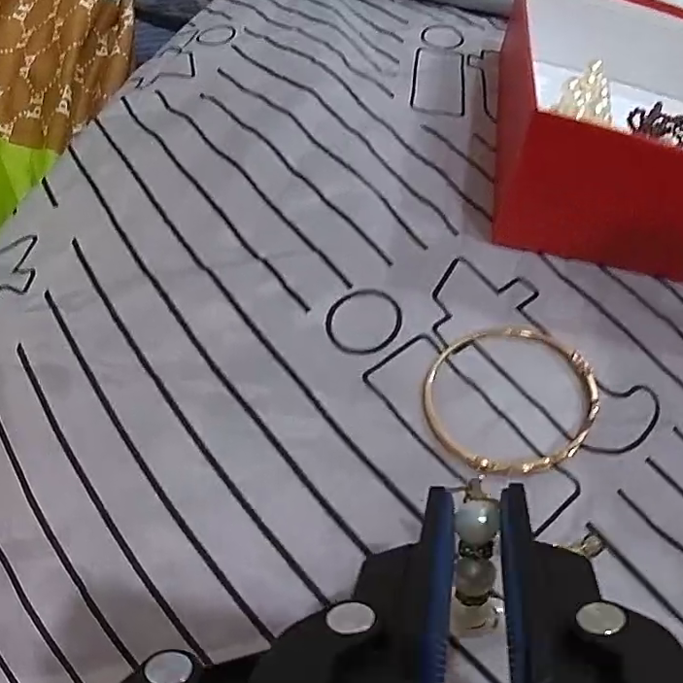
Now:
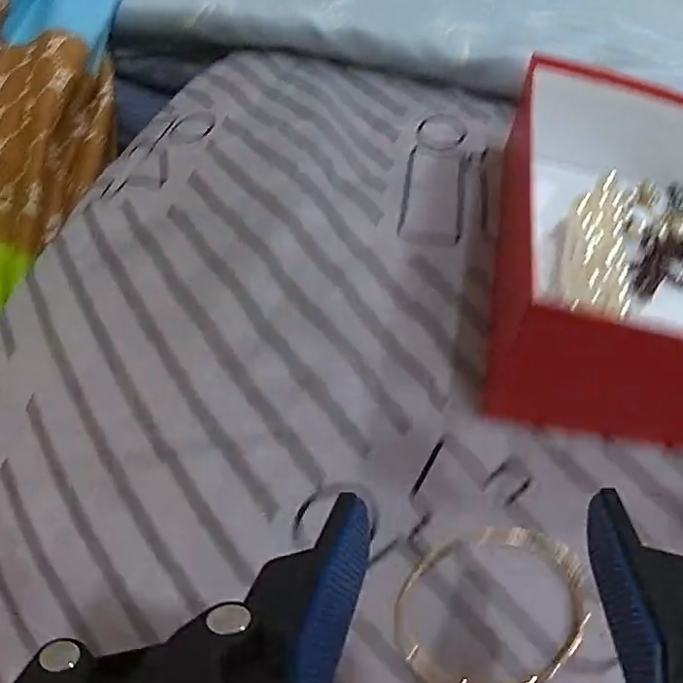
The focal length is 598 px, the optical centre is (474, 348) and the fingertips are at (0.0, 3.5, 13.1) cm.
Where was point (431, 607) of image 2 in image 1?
[455, 388]
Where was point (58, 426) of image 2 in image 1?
[101, 257]
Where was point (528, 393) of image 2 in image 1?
[532, 218]
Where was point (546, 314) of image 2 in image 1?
[550, 119]
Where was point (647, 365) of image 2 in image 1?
[641, 176]
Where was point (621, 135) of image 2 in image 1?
[606, 34]
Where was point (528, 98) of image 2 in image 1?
out of view
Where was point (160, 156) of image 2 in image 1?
[188, 57]
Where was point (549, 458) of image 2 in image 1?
[554, 275]
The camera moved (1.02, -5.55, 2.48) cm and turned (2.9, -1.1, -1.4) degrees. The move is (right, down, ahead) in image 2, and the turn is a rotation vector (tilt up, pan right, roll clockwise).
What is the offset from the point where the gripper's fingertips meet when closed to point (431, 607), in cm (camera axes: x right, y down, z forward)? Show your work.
In image 1: (455, 388)
Lens distortion: too large to triangulate
Depth by eye ≈ 17.0 cm
Right of the camera ≈ -1.3 cm
Down from the camera ≈ 7.9 cm
From the fingertips = (right, down, depth) - fingertips = (-1.3, 7.9, 17.0) - (0.0, 3.5, 13.1) = (-1.3, 4.4, 3.9) cm
Would the fingertips close on that exact spot? no
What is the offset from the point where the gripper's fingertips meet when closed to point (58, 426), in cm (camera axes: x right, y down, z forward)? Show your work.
In image 1: (101, 257)
Lens distortion: too large to triangulate
Depth by eye ≈ 17.0 cm
Right of the camera ≈ -14.4 cm
Down from the camera ≈ 2.7 cm
From the fingertips = (right, down, depth) - fingertips = (-14.4, 2.7, 17.0) - (0.0, 3.5, 13.1) = (-14.4, -0.8, 3.9) cm
Would the fingertips close on that exact spot? no
